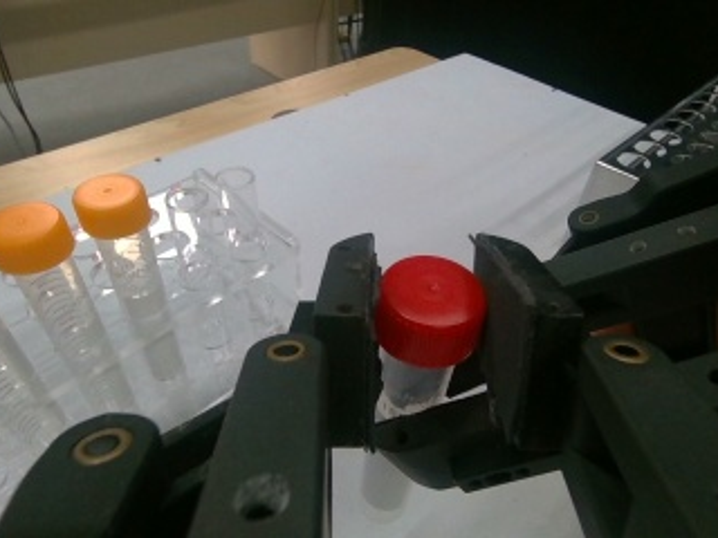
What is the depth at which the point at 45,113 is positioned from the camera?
186.6 centimetres

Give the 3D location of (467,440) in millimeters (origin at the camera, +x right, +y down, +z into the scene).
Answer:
(23, 36, 101)

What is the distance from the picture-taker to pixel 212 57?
7.685 feet

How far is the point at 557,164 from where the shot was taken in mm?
413

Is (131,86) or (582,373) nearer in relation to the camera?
(582,373)

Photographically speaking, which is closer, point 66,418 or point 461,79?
point 66,418

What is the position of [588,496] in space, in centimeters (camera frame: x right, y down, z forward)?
(3.3, 3.3, 6.8)

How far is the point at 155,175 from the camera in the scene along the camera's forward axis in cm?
37.2

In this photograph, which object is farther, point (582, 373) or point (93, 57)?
point (93, 57)

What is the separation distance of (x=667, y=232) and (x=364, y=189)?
0.914 ft

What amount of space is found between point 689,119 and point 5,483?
1.367ft

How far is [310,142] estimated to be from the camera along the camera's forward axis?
1.379 ft

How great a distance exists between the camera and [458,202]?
365 millimetres

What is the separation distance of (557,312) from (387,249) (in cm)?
25.1

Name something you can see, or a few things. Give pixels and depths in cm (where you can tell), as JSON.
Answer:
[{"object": "clear rack", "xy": [236, 258]}, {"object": "red cap", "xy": [431, 310], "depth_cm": 9.6}]

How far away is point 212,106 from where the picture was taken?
0.504 meters

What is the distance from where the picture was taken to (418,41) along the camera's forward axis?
4.461 ft

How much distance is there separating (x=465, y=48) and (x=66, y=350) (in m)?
1.291
